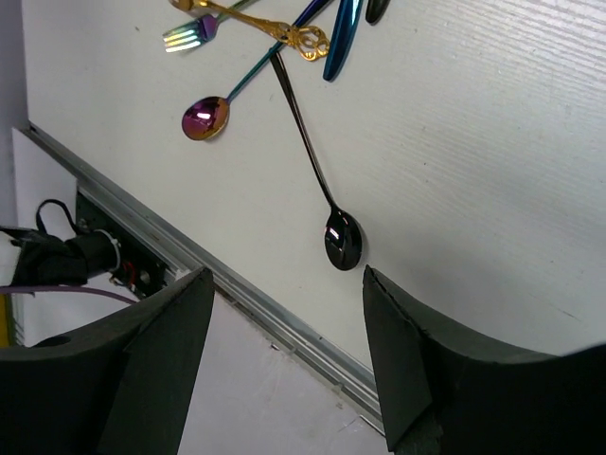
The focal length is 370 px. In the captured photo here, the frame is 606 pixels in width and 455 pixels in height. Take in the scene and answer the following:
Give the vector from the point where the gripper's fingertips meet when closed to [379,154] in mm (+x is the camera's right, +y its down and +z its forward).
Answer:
(69, -82, 159)

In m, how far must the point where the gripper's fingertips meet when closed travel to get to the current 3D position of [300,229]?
0.224

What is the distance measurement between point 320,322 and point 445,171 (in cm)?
20.1

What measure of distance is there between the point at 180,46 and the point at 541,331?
424 mm

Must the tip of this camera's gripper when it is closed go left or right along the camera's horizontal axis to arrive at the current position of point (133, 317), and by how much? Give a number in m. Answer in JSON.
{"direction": "left", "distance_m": 0.036}

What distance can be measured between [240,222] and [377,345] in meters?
0.312

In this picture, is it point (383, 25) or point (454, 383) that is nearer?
point (454, 383)

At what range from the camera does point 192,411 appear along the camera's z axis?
0.581 metres

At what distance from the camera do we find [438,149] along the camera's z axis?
11.14 inches

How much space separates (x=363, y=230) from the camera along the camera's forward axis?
33.6cm

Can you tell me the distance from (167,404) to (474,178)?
25.6 centimetres

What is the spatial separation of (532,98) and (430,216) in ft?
0.351

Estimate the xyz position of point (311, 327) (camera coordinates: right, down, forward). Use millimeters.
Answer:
(9, 102, 402)

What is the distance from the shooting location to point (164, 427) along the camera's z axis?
0.097 meters

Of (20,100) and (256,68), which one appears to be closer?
(256,68)

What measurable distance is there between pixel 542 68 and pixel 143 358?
27.8 cm

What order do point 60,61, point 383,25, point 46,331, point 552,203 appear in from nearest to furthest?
point 552,203 < point 383,25 < point 60,61 < point 46,331

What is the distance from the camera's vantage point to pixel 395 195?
31.1 centimetres

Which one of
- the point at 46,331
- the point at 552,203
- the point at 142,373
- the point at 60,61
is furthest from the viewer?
the point at 46,331

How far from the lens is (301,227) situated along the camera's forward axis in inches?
14.64

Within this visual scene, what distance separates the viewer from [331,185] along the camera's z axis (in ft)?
1.116

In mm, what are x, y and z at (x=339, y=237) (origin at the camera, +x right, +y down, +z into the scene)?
(32, 4, 332)

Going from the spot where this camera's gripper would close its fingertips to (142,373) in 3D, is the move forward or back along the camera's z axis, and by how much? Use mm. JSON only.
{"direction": "back", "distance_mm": 66}

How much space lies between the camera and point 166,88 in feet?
1.371

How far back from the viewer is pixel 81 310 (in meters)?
0.696

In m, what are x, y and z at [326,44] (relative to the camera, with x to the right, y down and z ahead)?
(0.019, -0.156, 0.304)

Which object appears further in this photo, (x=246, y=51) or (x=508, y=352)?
(x=246, y=51)
